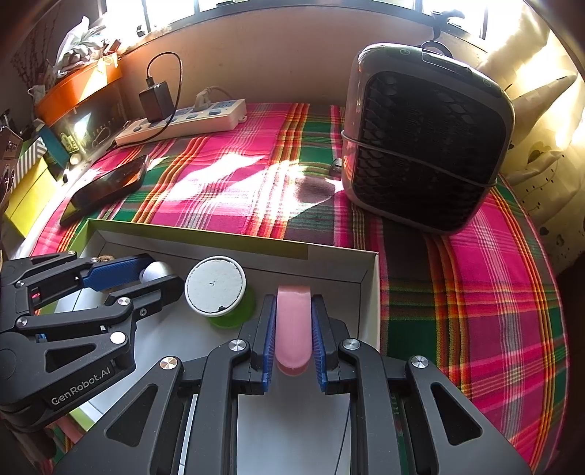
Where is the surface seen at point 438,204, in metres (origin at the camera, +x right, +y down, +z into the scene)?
(0.103, -0.028, 0.131)

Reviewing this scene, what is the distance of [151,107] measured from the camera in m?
0.27

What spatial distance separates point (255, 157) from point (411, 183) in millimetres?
167

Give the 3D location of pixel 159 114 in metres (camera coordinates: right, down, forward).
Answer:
(-0.221, -0.219, 0.283)

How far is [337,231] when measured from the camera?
0.552 ft

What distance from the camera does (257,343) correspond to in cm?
7.9

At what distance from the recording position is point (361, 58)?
0.322ft

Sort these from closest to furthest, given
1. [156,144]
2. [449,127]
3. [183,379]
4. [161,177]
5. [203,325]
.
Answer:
1. [183,379]
2. [449,127]
3. [203,325]
4. [161,177]
5. [156,144]

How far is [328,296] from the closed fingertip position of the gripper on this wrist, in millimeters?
23

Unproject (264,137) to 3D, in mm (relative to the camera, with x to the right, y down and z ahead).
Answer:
(-34, -137, 263)

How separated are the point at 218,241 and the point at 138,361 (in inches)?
4.00

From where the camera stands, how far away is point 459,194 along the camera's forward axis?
0.12 m

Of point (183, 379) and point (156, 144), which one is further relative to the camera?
point (156, 144)

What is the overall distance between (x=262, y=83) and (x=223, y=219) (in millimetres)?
337

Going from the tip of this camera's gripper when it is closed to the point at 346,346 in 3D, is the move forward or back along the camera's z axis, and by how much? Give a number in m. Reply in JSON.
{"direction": "back", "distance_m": 0.053}

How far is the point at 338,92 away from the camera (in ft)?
1.11

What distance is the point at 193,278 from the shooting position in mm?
111

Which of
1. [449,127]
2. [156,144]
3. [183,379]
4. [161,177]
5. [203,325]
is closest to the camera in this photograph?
[183,379]

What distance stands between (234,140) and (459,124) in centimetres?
25.4

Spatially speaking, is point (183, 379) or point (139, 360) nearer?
point (183, 379)

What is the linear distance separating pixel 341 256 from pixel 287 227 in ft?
0.20

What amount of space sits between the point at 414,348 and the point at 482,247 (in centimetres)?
12.6

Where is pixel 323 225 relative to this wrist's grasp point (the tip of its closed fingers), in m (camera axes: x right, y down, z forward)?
(0.024, -0.052, 0.043)

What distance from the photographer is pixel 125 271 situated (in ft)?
0.41

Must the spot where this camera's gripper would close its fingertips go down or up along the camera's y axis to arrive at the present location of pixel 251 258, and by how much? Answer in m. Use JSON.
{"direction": "up", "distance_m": 0.028}

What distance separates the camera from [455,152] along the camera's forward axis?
0.10 m

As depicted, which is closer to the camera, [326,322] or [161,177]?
[326,322]
